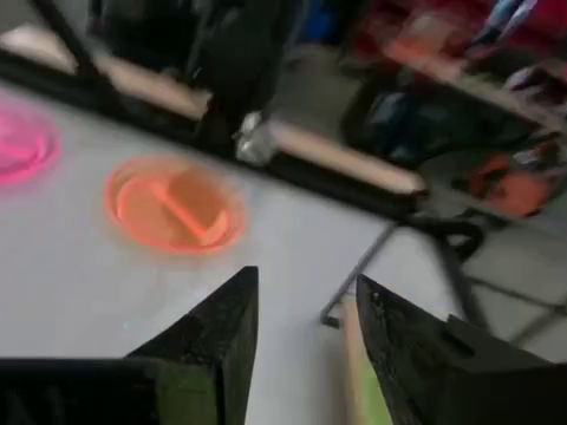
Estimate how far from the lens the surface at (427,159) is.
About 2.801 metres
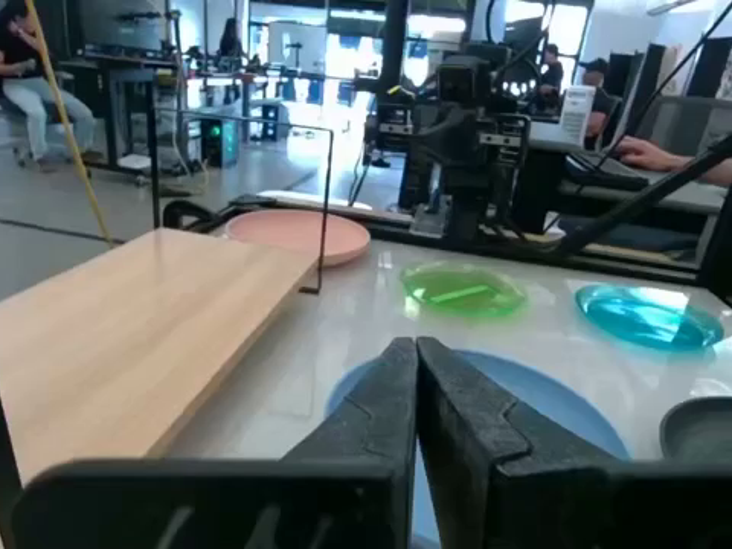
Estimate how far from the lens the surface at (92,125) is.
About 3.829 metres
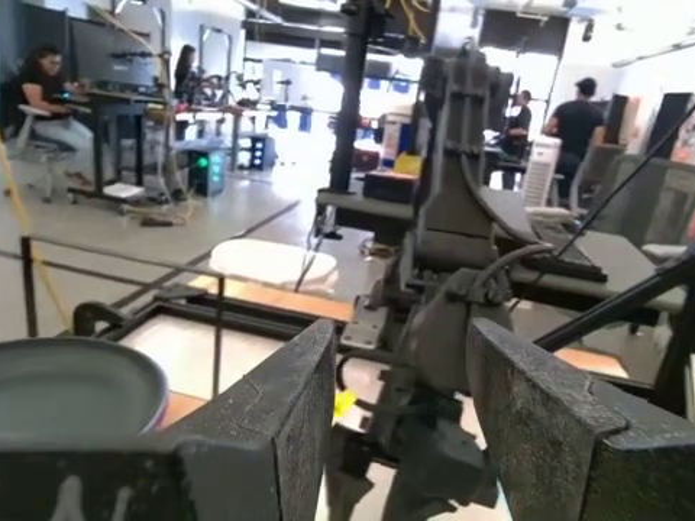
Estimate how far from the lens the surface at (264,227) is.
About 3.848 metres
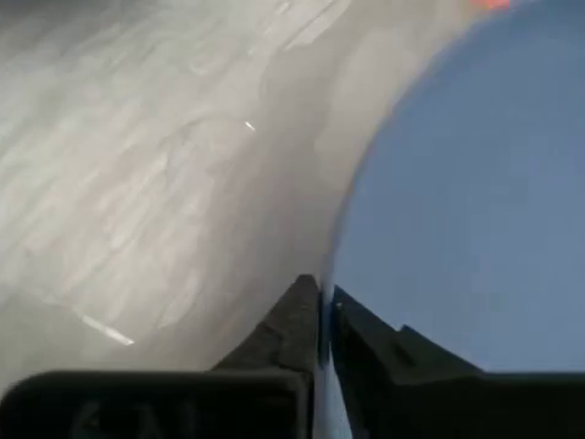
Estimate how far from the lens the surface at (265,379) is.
About 0.035 metres
